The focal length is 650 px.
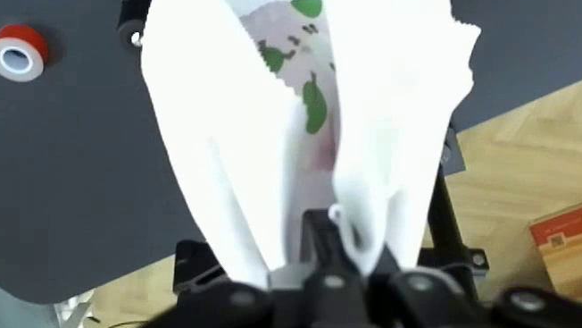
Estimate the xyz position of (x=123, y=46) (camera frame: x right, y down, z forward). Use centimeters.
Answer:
(-16.8, -11.7, 64.5)

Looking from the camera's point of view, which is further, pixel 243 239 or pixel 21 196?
pixel 21 196

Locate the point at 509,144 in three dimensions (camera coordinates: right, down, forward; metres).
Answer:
(0.569, -0.051, 1.799)

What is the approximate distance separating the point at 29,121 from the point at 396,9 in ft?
2.035

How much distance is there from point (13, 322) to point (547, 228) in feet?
4.883

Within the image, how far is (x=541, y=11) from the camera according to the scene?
0.650 meters

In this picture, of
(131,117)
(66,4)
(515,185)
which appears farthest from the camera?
(515,185)

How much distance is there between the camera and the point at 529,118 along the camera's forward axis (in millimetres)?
1745

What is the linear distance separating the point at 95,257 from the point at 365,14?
0.791 m

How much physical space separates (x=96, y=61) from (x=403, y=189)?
0.538 metres

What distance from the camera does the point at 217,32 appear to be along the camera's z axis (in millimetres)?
170

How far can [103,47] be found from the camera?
25.34 inches

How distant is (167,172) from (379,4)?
2.062ft

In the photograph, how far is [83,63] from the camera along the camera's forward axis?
2.152 feet

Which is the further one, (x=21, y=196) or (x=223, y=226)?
(x=21, y=196)

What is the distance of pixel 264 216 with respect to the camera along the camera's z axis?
0.176 metres

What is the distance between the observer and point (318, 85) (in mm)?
179

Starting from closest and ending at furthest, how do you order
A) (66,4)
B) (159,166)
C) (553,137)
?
(66,4) → (159,166) → (553,137)

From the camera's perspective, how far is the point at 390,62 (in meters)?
0.173

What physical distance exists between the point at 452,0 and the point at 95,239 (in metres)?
0.530

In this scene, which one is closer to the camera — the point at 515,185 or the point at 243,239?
the point at 243,239

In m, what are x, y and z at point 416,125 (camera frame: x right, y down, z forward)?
(0.033, -0.010, 0.177)

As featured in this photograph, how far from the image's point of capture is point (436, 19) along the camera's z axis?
176 mm
